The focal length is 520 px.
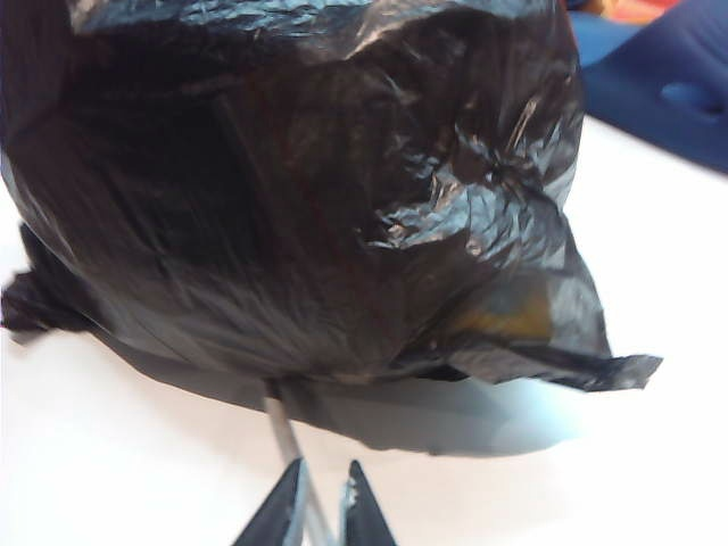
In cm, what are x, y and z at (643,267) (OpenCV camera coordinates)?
(13.7, -0.2, 26.2)

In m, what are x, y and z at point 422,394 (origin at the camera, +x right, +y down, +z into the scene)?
(0.022, 0.053, 0.222)

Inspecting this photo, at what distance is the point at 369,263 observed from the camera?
14.0 centimetres

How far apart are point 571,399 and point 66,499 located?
0.204 m

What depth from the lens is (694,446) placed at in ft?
0.642

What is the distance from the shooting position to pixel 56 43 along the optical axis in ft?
0.521

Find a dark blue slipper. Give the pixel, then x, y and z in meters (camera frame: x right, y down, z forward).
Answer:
[664,87], at (0.182, -0.114, 0.322)

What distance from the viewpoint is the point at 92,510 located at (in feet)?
0.649

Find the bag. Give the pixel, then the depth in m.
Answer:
[286, 181], 0.142 m

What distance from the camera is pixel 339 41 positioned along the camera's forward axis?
0.133 metres

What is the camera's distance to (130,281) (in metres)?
0.189

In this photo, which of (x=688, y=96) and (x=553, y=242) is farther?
(x=688, y=96)

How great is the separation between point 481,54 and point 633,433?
0.153m

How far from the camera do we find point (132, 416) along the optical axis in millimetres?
227

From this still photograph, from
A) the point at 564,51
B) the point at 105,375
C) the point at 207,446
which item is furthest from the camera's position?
the point at 105,375

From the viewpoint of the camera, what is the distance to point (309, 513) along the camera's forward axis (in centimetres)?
19.0

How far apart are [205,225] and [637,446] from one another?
17.6 cm

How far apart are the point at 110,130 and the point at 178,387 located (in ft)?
0.403

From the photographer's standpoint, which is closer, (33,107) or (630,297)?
(33,107)
